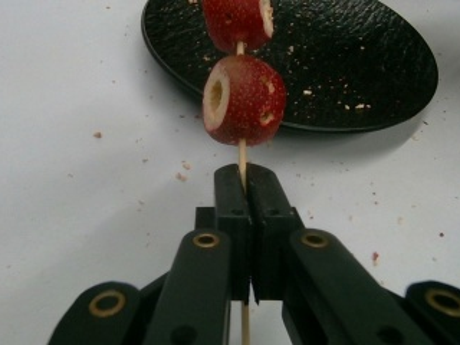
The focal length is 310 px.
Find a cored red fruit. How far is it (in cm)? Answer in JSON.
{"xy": [245, 89], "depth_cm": 9.0}
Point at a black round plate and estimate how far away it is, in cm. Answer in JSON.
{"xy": [350, 56], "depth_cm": 23.4}
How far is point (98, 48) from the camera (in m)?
0.224
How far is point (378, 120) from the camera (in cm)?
17.5
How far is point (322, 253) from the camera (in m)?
0.066
